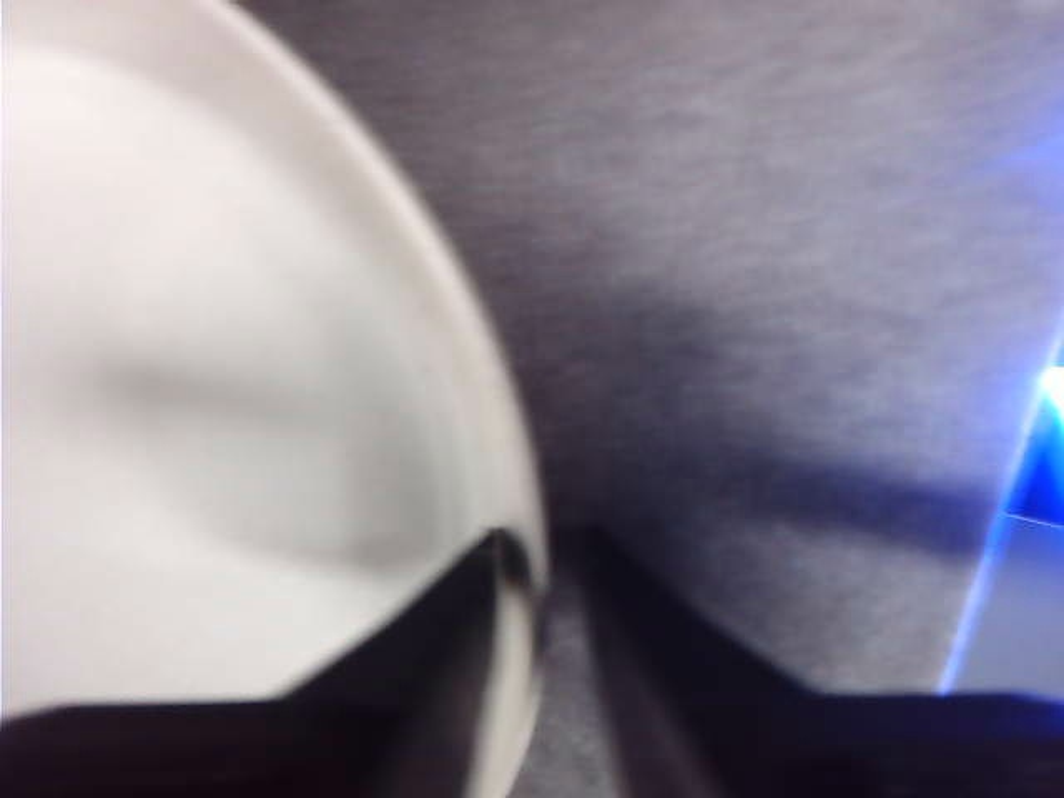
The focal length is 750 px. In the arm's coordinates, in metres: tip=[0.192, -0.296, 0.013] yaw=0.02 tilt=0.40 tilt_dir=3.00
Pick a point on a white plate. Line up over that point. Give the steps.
White plate: at (263, 428)
Where the gripper would land: (543, 552)
Gap right in the image ≈ -0.055 m
Gap up in the image ≈ 0.018 m
Image right, in the arm's axes = (cos(yaw), sin(yaw)) = (cos(0.02), sin(0.02)) = (1.000, 0.020)
Image up, in the arm's axes = (-sin(yaw), cos(yaw)) = (-0.020, 1.000)
Move = gap right × image right + gap up × image up = -0.055 × (1.000, 0.020) + 0.018 × (-0.020, 1.000) = (-0.055, 0.017) m
New position = tip + move = (0.192, -0.296) + (-0.055, 0.017) = (0.137, -0.279) m
Length of the move = √((-0.055)² + 0.017²) = 0.058 m
Already lined up (within 0.02 m)? 0.058 ≥ 0.02, so no
